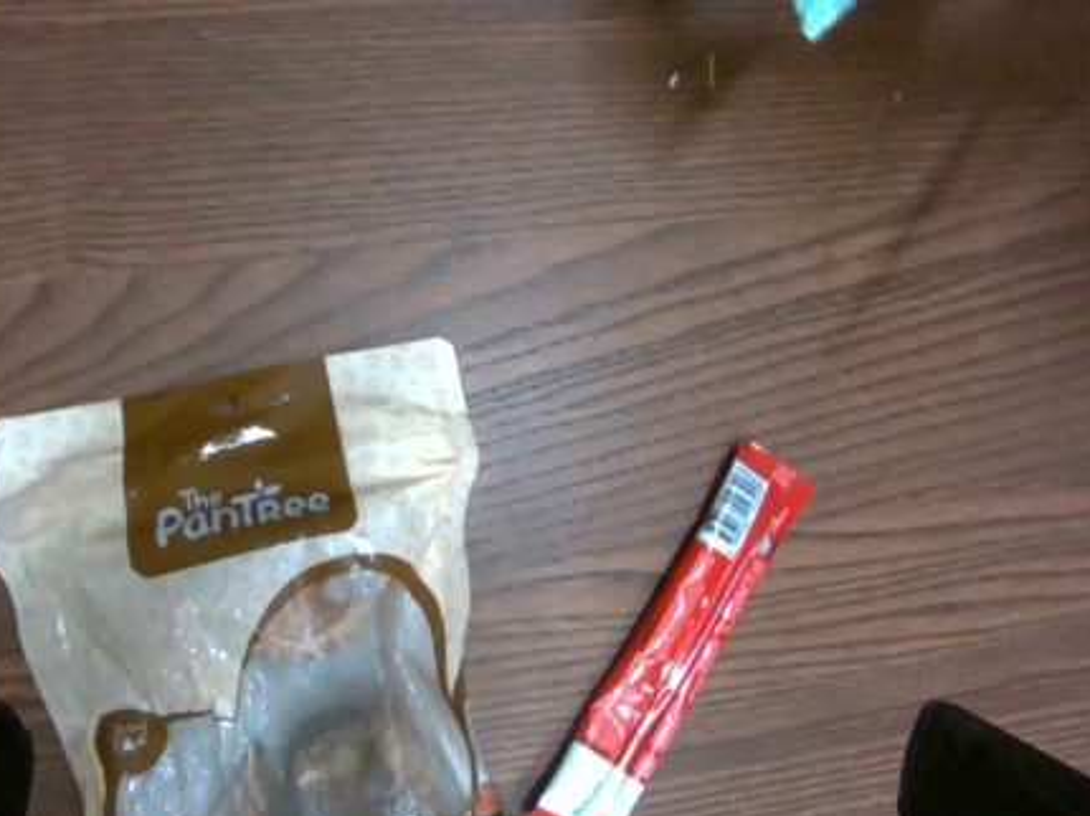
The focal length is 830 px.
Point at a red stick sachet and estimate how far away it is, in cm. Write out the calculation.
Position in the image: (640, 705)
Endpoints: (634, 633), (705, 673)
Size in pixels = sqrt((705 - 634)**2 + (673 - 633)**2) = 81 px
Real size ~ 2.9 cm
Distance = focal length * real size / size in pixels = 830 * 2.9 / 81 = 29.7 cm
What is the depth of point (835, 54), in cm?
32.9
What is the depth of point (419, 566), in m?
0.269
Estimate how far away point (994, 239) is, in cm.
33.3
